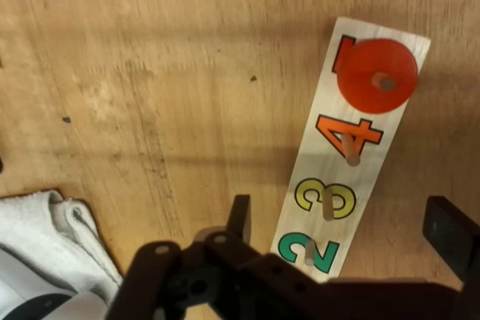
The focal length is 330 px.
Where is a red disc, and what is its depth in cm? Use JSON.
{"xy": [366, 76], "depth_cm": 18.3}
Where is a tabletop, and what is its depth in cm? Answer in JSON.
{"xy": [205, 128], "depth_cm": 22.6}
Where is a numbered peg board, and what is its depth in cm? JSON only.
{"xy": [338, 173], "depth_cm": 22.3}
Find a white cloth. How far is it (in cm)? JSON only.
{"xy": [47, 229], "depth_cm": 25.0}
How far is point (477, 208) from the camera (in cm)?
22.0
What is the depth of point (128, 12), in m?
0.206
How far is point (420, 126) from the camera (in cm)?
20.6
